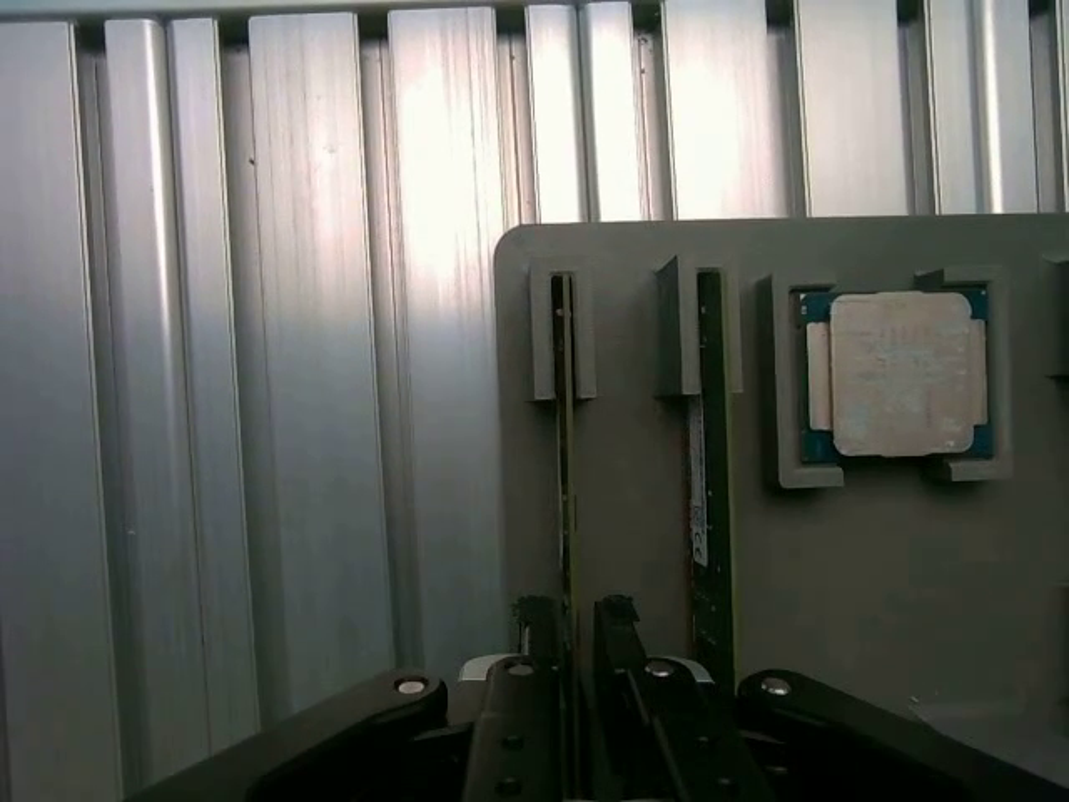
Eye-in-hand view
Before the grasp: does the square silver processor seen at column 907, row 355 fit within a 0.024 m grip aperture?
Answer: No
